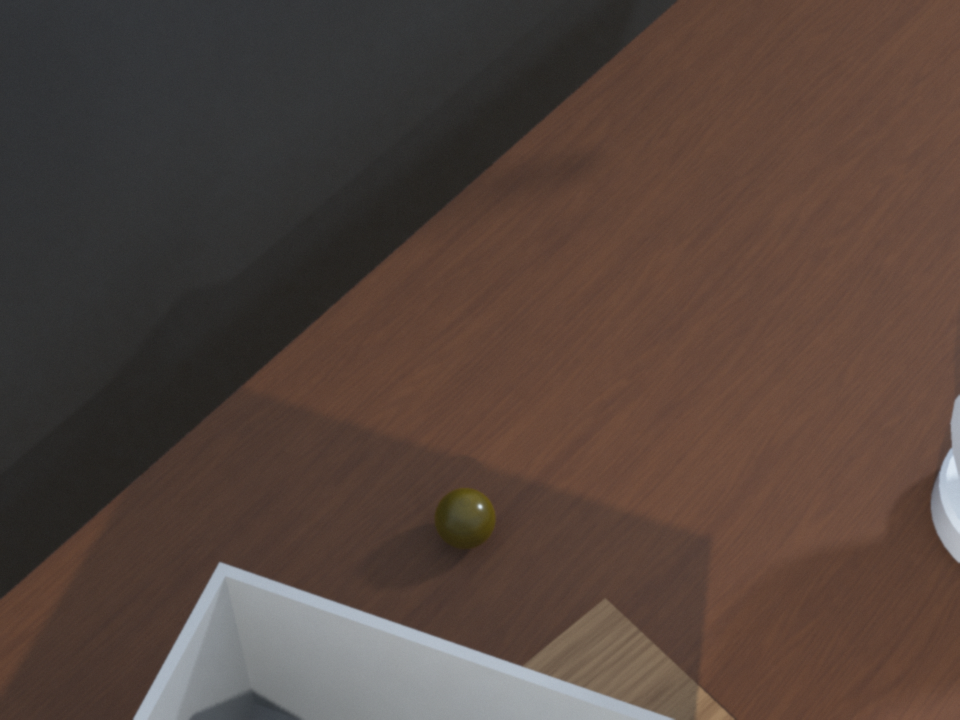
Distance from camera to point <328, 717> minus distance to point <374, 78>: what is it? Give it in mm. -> -467 mm
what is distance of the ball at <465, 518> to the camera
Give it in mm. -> 1158 mm
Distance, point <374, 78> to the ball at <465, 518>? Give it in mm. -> 545 mm
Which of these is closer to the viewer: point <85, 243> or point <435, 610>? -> point <435, 610>
